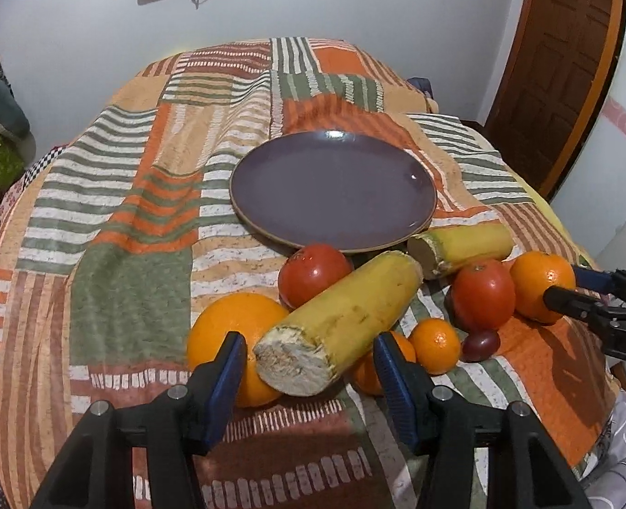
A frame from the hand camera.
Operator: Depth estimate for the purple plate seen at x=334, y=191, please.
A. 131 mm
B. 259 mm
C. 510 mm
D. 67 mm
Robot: B. 259 mm
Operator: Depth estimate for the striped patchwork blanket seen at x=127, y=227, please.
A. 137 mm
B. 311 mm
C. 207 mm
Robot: C. 207 mm
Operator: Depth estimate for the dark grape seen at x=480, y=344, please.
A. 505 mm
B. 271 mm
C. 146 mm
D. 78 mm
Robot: C. 146 mm
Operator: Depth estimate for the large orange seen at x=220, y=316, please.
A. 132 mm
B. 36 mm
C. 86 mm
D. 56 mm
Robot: A. 132 mm
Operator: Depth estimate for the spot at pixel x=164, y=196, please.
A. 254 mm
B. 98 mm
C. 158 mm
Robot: A. 254 mm
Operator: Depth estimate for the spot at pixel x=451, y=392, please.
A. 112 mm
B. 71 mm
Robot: B. 71 mm
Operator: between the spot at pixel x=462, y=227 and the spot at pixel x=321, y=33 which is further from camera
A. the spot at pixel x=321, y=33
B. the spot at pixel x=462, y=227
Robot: A. the spot at pixel x=321, y=33
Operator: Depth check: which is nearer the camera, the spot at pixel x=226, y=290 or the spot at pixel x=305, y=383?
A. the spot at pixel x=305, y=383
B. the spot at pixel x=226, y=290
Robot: A. the spot at pixel x=305, y=383
